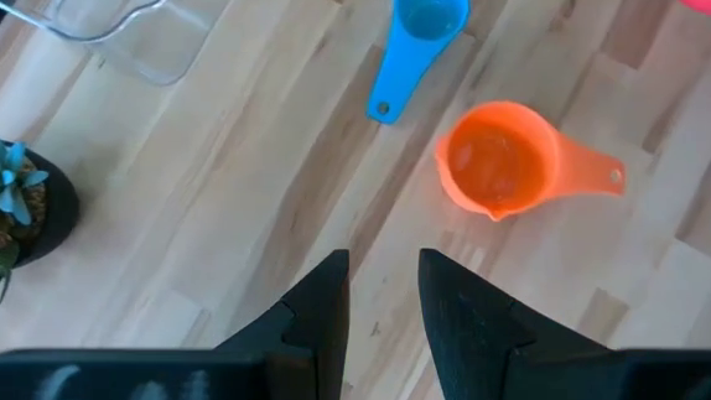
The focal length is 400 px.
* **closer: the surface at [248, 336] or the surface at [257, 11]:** The surface at [248, 336]
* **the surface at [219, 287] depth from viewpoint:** 343 mm
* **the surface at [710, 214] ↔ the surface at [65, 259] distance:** 562 mm
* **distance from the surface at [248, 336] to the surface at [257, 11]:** 375 mm
